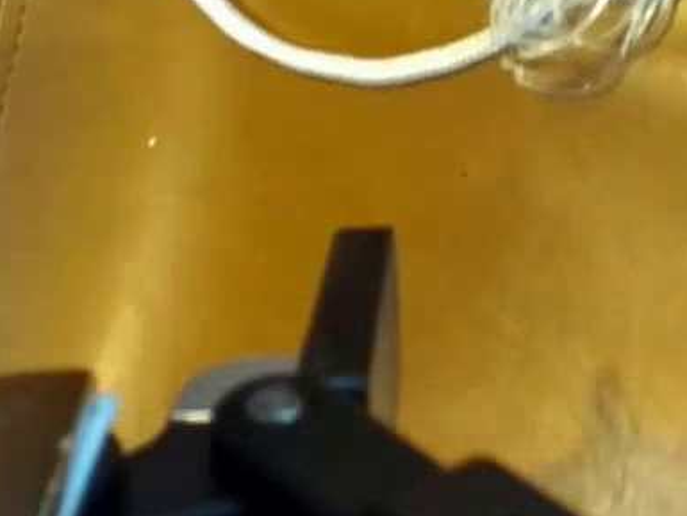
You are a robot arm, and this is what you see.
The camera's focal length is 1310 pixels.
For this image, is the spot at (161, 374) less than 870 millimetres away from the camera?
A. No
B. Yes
B
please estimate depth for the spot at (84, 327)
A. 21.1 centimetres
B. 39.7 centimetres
B
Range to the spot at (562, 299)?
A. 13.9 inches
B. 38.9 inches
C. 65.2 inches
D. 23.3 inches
A
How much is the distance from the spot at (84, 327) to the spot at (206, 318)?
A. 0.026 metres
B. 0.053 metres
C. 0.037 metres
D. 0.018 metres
C
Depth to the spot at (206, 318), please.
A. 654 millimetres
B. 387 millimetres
B
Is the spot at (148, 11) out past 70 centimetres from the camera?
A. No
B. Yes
A
